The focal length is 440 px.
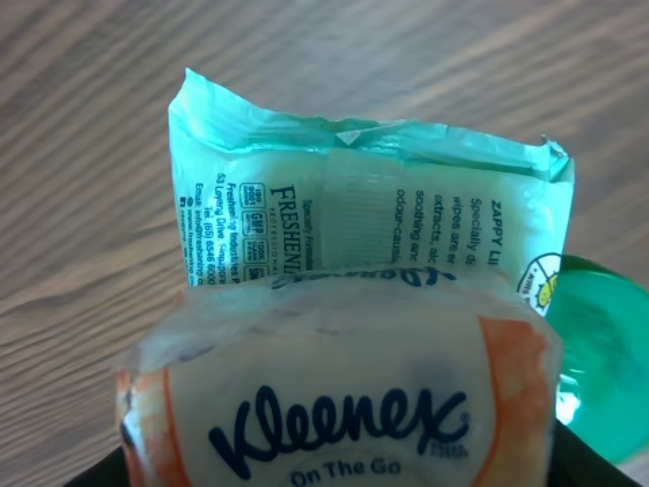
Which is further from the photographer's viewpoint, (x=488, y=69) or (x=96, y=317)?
(x=96, y=317)

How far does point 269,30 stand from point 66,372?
199 millimetres

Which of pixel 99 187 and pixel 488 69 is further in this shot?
pixel 99 187

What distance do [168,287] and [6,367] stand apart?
0.098m

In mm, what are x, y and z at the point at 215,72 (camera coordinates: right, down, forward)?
(-50, -79, 206)

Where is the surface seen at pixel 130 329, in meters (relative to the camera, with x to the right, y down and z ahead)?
(-0.098, 0.043, 0.227)

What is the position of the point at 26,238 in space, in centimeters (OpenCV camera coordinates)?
(-14.7, -0.2, 22.4)

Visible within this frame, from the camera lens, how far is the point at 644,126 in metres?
0.194

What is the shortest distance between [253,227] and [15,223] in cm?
19.7

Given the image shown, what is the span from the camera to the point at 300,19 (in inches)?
7.86

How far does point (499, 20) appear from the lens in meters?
0.193

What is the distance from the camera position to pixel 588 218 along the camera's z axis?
7.96 inches

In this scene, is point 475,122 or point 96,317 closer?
point 475,122

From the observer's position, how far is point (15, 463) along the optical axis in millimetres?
242

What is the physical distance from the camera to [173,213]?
0.217 m

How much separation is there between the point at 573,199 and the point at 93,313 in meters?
0.243

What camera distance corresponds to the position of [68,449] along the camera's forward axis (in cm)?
23.9

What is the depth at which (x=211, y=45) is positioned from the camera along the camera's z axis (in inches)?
8.04

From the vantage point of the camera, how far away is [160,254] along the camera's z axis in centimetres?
22.0

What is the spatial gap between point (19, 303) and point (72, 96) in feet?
0.352

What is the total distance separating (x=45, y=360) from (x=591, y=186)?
0.286 m
